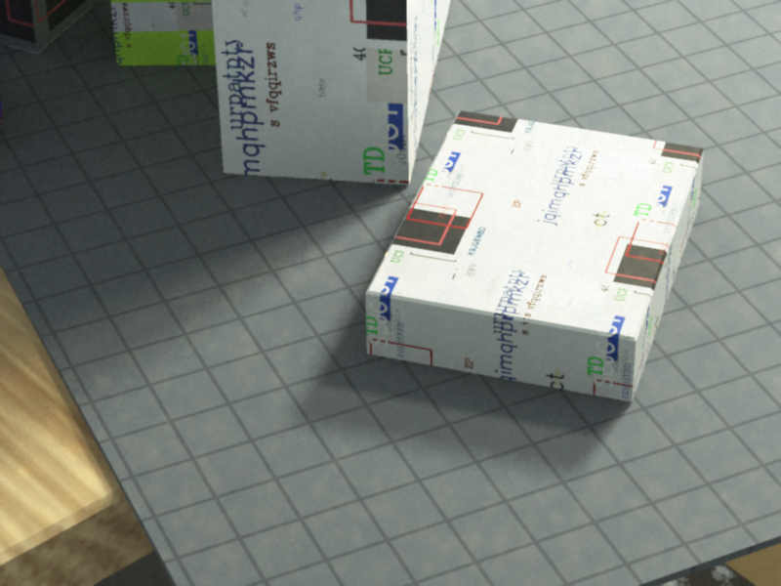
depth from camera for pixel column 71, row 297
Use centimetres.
Depth: 65.3cm.
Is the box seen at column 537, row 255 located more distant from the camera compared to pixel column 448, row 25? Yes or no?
no
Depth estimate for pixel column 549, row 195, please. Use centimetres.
65.1cm or so.
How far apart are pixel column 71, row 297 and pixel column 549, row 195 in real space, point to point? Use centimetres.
Straight line: 13.8cm.
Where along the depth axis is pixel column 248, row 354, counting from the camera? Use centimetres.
Pixel column 248, row 354 sits about 63.2cm away.
